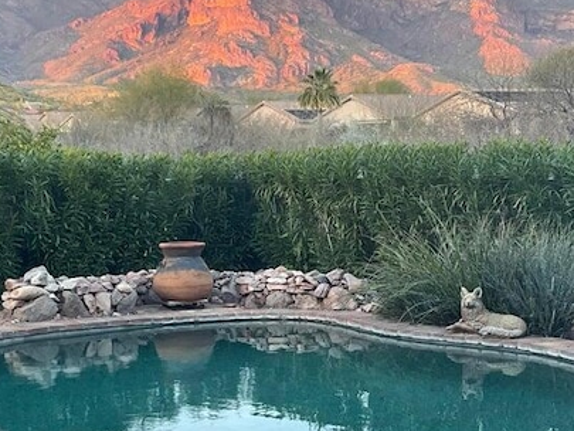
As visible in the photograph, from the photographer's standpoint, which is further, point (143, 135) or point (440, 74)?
point (440, 74)

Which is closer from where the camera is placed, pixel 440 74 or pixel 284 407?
pixel 284 407

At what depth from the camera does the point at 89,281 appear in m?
11.4

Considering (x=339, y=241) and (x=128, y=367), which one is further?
(x=339, y=241)

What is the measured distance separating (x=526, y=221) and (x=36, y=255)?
576 centimetres

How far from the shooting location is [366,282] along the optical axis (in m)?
11.4

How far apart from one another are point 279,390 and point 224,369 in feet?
3.31

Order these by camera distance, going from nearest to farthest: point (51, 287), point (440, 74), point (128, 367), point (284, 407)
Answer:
point (284, 407) < point (128, 367) < point (51, 287) < point (440, 74)

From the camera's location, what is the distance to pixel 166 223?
42.8ft

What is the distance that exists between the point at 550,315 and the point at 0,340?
16.8ft

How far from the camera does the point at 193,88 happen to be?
50.8 m

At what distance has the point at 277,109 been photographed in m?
50.8

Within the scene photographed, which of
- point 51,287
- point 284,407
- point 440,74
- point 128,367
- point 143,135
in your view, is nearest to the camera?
point 284,407

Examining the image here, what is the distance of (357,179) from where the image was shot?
39.9 feet

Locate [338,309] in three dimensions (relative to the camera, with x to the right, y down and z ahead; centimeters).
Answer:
(57, 104, 1132)

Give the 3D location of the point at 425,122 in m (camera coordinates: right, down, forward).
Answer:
(5.62, -3.76, 41.34)

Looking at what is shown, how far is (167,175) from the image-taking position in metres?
13.1

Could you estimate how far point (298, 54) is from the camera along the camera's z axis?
73482 mm

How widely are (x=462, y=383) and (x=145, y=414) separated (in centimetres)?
248

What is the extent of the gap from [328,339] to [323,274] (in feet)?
7.04

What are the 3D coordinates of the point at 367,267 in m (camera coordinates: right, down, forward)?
(0.90, 0.58, 11.40)

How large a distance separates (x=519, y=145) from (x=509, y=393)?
154 inches

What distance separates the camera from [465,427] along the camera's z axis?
6614 mm
